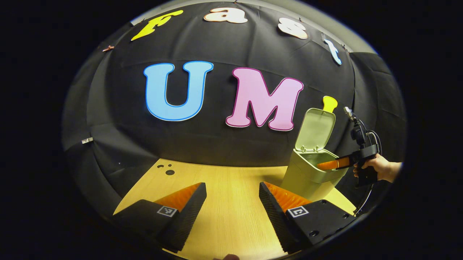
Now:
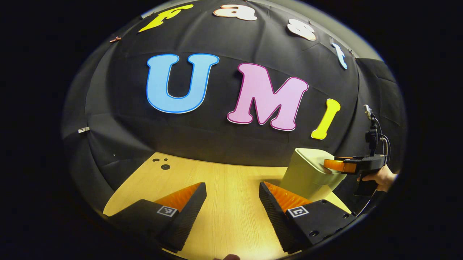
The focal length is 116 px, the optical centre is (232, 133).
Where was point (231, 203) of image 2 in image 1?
[235, 204]
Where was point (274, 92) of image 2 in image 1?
[269, 94]
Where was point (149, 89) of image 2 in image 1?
[148, 98]
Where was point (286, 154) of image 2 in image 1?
[286, 154]
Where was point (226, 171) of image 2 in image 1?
[229, 173]
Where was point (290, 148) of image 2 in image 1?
[289, 148]
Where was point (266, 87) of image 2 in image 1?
[262, 90]
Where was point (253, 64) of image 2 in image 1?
[247, 68]
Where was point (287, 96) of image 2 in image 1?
[283, 97]
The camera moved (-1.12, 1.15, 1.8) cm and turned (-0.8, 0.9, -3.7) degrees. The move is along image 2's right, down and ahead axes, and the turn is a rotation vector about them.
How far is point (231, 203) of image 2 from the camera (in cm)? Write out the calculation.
Match in image 1: (235, 204)
Lens distortion: too large to triangulate
Depth: about 37.6 cm
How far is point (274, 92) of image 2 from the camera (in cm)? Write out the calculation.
Match in image 1: (269, 94)
Lens distortion: too large to triangulate
Depth: about 46.2 cm
